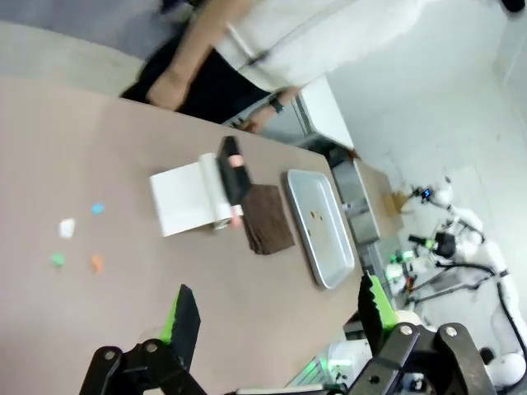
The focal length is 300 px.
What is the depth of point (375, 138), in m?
3.766
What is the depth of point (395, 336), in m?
0.086
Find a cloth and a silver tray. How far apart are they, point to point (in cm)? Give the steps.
Cloth: pixel (268, 230), depth ≈ 67.7 cm
Silver tray: pixel (314, 202), depth ≈ 97.2 cm
Offset in the image plane ≈ 16.9 cm
Depth offset = 97.2 - 67.7 = 29.5 cm
Total distance = √(offset in the image plane² + depth offset²) = √(16.9² + 29.5²) = 34.0 cm
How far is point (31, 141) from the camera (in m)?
0.300
